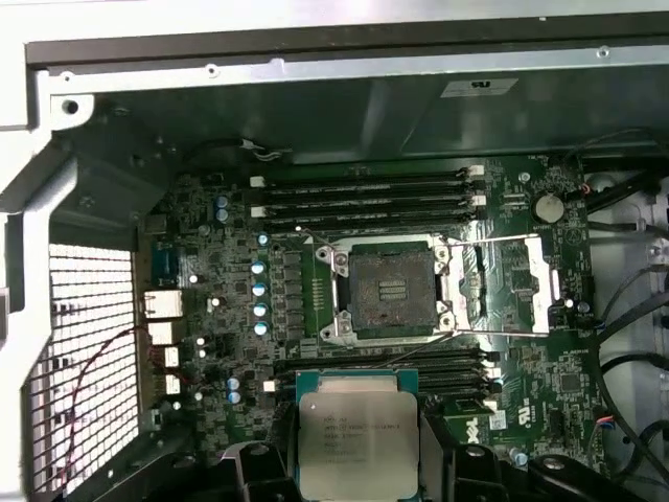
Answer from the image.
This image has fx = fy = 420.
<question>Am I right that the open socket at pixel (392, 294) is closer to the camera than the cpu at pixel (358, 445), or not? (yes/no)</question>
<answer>No</answer>
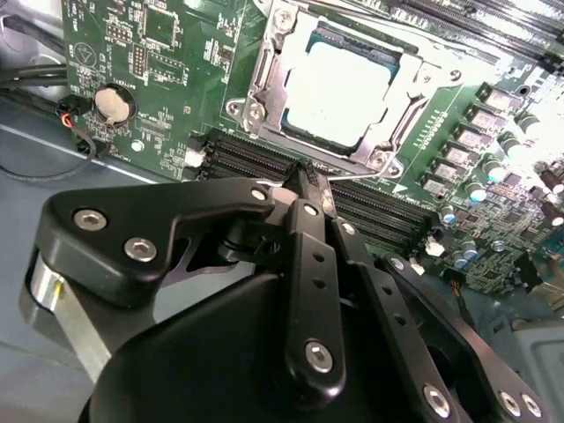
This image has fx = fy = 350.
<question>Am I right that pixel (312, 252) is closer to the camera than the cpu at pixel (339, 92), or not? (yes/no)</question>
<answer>Yes</answer>
